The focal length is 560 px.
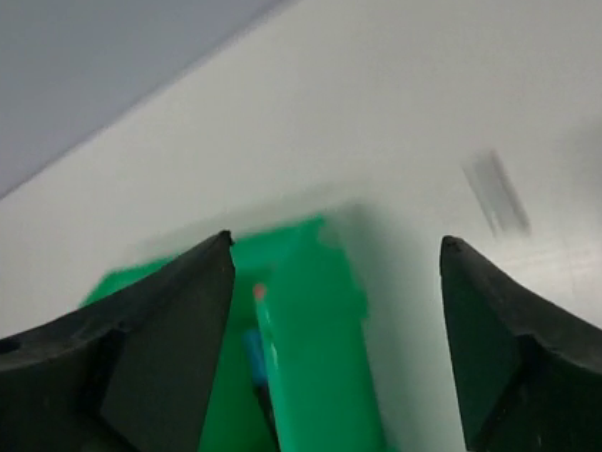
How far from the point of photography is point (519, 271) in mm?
262

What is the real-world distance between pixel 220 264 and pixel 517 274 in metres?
0.174

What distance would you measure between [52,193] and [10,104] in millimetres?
192

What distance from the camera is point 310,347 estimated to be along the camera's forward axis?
0.290 meters

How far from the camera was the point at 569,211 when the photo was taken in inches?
9.51

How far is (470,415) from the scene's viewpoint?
0.112 metres

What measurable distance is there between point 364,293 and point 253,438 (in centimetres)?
13.3

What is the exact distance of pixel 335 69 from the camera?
0.329m

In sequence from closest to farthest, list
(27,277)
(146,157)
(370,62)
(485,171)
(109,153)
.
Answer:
(485,171) < (370,62) < (146,157) < (109,153) < (27,277)

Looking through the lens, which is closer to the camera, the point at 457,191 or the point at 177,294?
the point at 177,294

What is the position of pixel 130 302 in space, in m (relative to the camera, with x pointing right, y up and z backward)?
(-0.029, -0.013, -0.101)

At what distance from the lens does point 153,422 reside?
10.0cm

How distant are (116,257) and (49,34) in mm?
236

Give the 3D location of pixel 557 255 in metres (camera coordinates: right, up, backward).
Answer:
(0.117, -0.014, -0.248)

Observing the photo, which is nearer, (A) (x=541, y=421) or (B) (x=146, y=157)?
(A) (x=541, y=421)

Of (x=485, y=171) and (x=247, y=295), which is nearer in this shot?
(x=485, y=171)

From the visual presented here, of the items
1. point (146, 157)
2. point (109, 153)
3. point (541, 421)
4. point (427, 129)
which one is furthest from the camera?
point (109, 153)

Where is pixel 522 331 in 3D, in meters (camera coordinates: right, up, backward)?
(0.033, -0.016, -0.083)

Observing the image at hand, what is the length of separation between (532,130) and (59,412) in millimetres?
234

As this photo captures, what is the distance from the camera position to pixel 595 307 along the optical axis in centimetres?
23.9

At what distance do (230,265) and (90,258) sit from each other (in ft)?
1.497

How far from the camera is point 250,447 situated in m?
0.382

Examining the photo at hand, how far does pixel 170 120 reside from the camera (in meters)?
0.454
